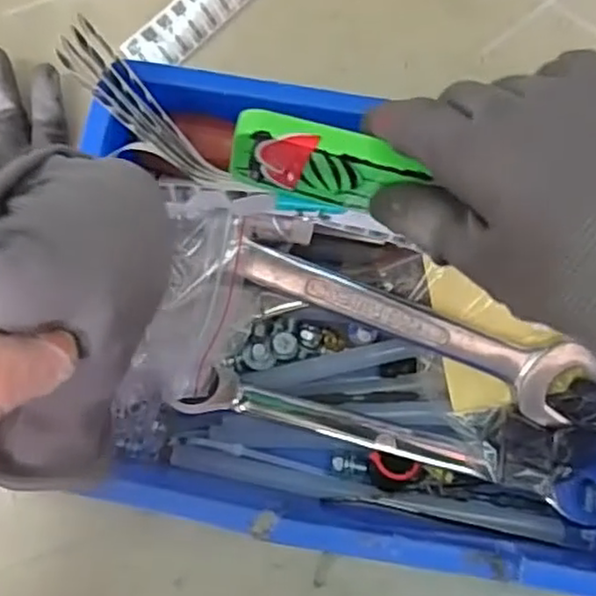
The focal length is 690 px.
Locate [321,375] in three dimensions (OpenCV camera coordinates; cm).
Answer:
(1.2, 4.0, 37.0)

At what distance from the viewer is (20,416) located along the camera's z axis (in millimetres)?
216

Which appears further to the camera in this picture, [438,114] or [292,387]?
[292,387]

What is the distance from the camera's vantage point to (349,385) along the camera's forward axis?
372 mm

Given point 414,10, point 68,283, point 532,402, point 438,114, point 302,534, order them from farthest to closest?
point 414,10 → point 532,402 → point 302,534 → point 438,114 → point 68,283

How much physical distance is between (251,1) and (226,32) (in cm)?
2.7

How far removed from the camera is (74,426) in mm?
224

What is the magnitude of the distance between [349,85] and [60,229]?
28.4cm

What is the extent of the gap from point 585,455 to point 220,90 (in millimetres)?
255

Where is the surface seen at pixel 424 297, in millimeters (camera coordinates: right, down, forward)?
(64, -1, 360)

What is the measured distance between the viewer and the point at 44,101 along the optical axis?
38.8cm

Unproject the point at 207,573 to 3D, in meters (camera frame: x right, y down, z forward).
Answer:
(-0.048, 0.143, 0.365)

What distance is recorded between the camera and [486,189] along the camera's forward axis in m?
0.219

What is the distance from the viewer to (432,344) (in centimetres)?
35.9

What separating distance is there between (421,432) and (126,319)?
0.211 meters

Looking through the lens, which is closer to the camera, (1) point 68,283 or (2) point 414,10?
(1) point 68,283

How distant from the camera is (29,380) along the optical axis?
18.9 centimetres

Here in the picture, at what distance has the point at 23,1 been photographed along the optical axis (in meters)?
0.432

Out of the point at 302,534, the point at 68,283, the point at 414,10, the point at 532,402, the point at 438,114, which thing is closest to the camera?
the point at 68,283

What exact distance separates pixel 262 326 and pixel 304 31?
0.628 ft

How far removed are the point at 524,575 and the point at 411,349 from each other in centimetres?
11.9

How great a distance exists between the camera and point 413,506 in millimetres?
351
